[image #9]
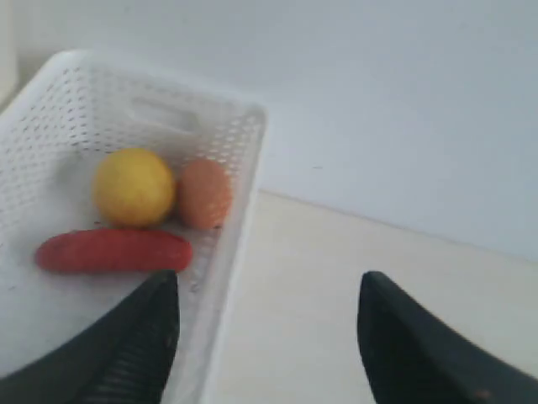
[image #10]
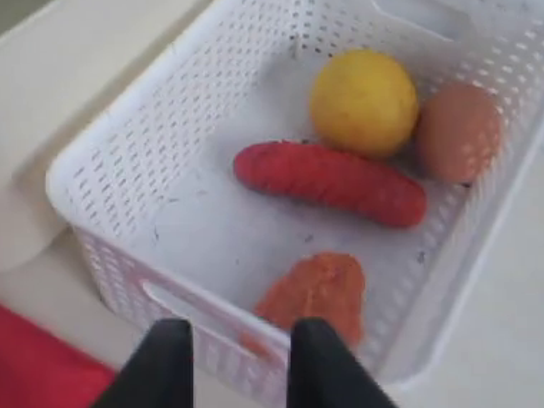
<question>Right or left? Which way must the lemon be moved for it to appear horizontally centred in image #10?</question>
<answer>left</answer>
